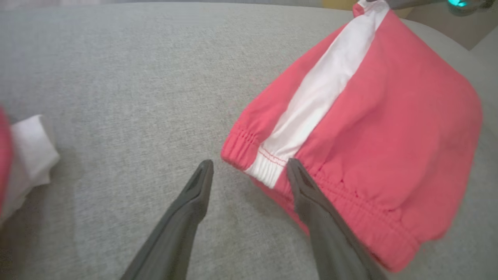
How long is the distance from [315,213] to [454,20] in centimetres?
87.7

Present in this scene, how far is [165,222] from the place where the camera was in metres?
0.069

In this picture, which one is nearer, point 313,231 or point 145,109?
point 313,231

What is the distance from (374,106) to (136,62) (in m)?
0.205

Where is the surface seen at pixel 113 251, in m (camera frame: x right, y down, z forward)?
(-0.071, 0.053, 0.096)

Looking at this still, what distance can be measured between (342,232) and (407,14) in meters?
0.920

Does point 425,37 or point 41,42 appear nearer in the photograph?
point 41,42

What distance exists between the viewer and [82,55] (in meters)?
0.161

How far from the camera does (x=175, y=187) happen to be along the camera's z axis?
11.7 centimetres

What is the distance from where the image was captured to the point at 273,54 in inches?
8.19

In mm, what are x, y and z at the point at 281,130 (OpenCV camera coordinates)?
(19, -11, 115)

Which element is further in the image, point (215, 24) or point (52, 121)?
point (215, 24)

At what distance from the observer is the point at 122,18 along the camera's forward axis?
207 mm

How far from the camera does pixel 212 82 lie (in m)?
0.168

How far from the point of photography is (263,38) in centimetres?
22.4

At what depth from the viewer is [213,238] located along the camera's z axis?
0.108 metres
